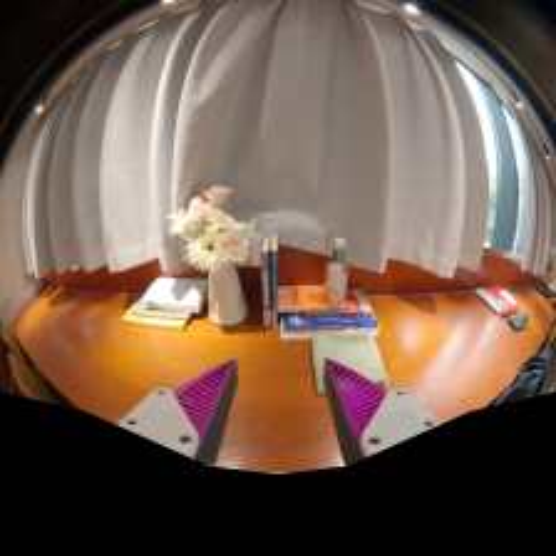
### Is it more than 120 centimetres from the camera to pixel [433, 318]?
No

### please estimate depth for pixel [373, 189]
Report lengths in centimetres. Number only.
52.0

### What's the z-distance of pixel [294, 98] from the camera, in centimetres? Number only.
47.7

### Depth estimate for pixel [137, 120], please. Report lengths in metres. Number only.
0.450

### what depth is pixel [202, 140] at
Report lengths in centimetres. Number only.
46.9

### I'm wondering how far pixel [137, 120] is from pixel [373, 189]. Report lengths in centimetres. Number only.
79.2

